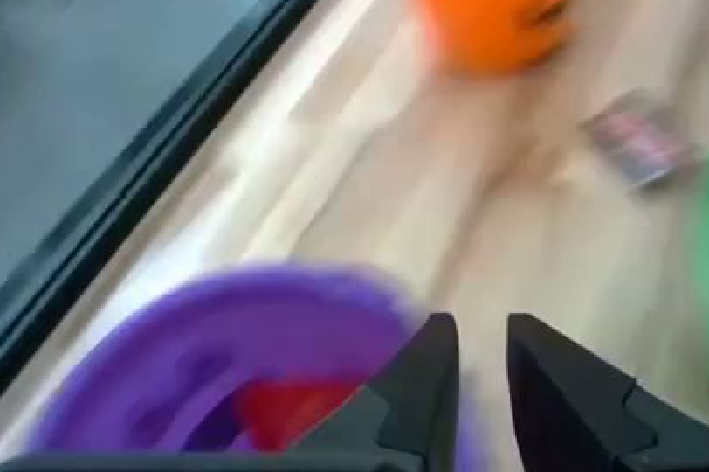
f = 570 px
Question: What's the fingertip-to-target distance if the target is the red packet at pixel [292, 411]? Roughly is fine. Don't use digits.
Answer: twenty centimetres

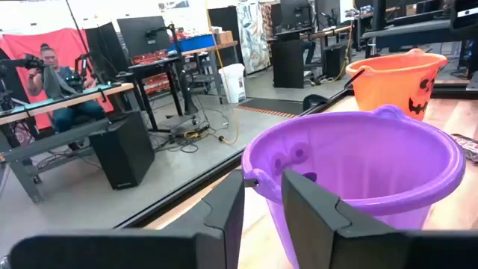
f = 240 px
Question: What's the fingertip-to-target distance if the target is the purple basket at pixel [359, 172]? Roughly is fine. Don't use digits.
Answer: twenty-one centimetres

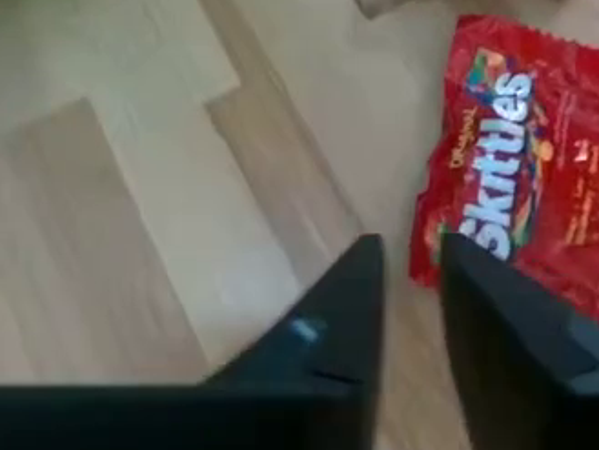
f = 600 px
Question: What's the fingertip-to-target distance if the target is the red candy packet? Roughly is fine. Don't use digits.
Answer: seven centimetres

